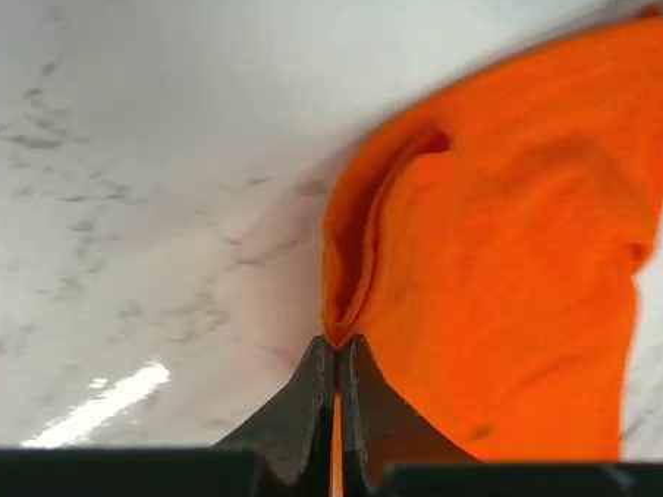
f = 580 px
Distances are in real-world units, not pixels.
Between the point at x=515, y=380 and the point at x=499, y=192, the distance is 10.9 centimeters.
The 3D distance between the point at x=197, y=380 and the point at x=40, y=74 comes to 10.6 centimeters.
distance from the point at x=458, y=18 to the point at x=615, y=318 is roughly 20.7 centimeters
The estimated depth of the point at x=547, y=315 from the camera is 28.5 centimeters.
